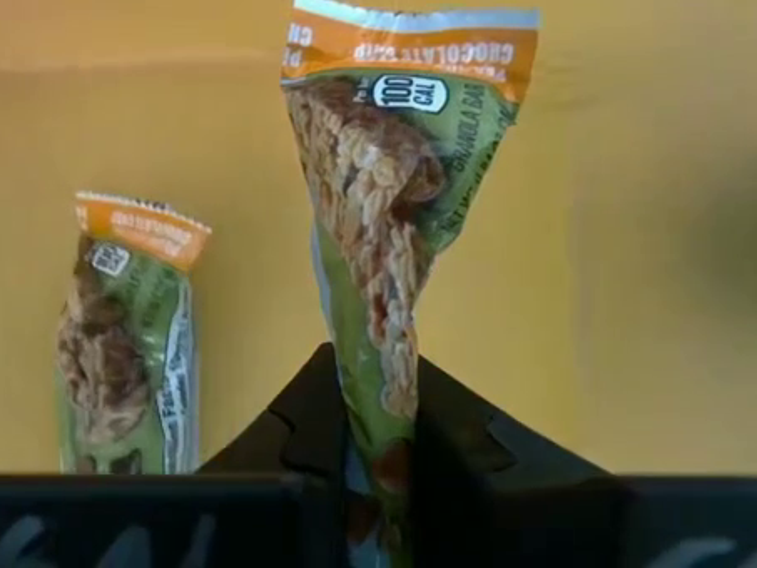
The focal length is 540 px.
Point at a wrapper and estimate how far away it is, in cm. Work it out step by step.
Position in the image: (126, 328)
Edge pixels: (57, 331), (192, 338)
Span in the image = √((192 - 57)² + (338 - 331)²) = 135 px
Actual span ≈ 3.3 cm
Distance = focal length · actual span / span in the image = 540 · 3.3 / 135 = 13.2 cm
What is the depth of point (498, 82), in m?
0.08
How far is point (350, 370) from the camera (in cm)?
7.5
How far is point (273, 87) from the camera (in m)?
0.16
